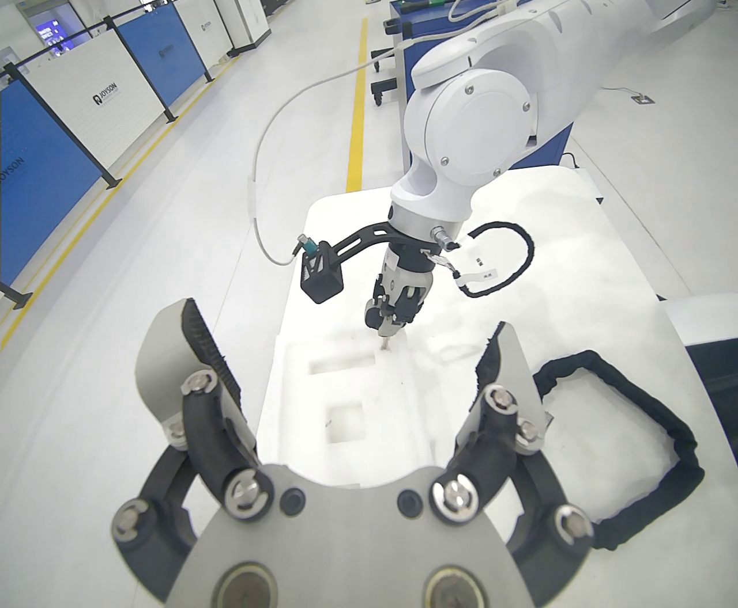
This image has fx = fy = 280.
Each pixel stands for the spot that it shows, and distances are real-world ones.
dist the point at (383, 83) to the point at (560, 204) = 234.8cm
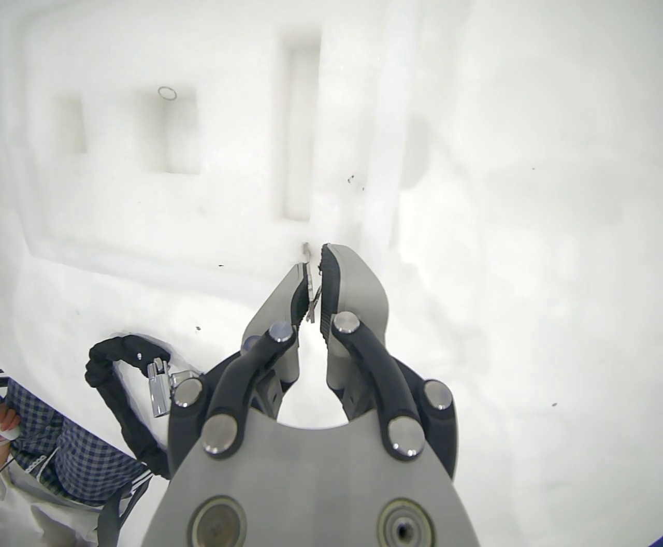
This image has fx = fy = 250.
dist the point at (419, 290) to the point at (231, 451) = 15.1cm
